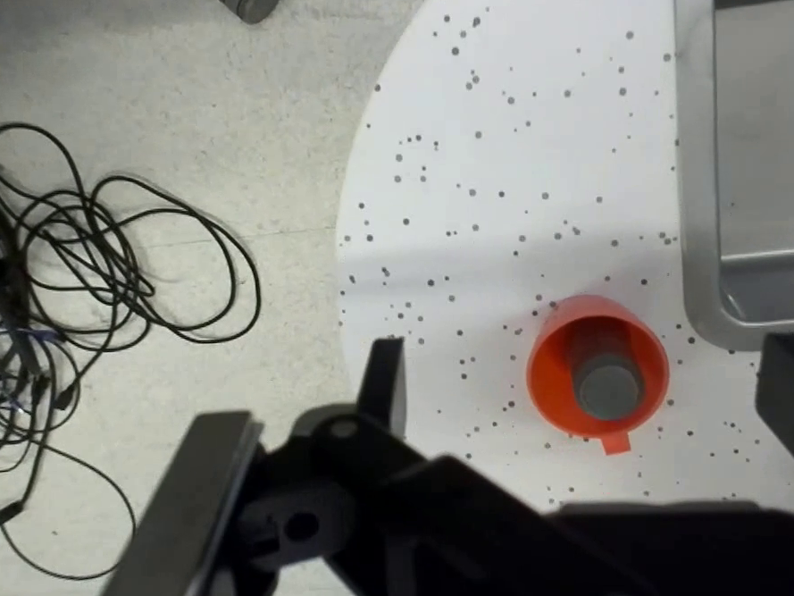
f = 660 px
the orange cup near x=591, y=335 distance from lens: 26.9 centimetres
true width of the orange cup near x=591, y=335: 5.9 centimetres
